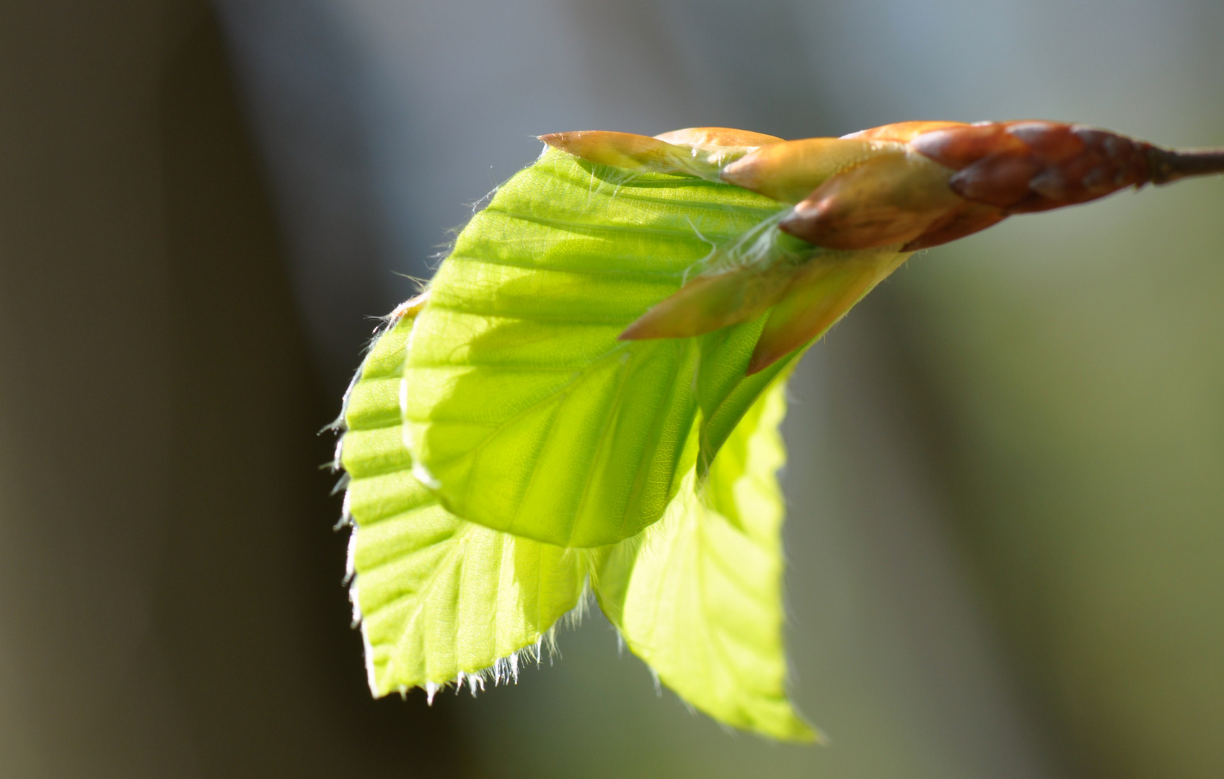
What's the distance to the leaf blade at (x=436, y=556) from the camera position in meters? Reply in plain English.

Depth: 0.04 meters.

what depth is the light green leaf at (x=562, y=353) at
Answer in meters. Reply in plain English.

It's about 0.04 meters away.

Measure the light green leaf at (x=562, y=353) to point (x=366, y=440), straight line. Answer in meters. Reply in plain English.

I'd say 0.01 meters.

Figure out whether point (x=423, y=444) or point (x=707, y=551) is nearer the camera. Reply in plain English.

Point (x=423, y=444), it seems.

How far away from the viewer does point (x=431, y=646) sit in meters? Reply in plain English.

Approximately 0.04 meters.

